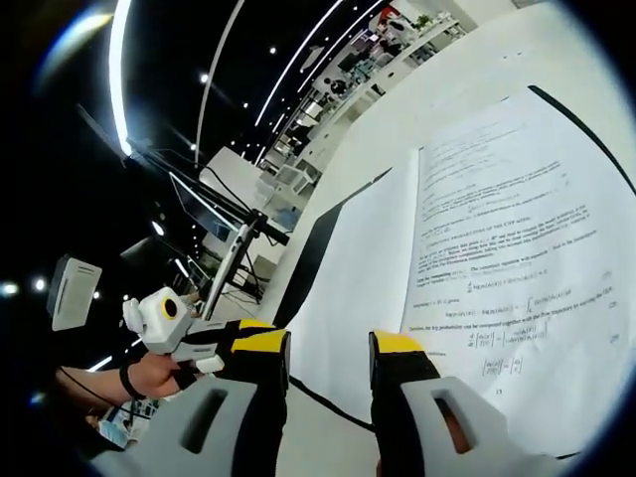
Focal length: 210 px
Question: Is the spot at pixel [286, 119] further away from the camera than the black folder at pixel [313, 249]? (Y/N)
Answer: Y

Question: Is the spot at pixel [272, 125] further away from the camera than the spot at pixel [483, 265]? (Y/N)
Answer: Y

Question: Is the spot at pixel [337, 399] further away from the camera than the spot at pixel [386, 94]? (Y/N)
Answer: N

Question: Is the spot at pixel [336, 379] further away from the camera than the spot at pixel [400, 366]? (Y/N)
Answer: Y

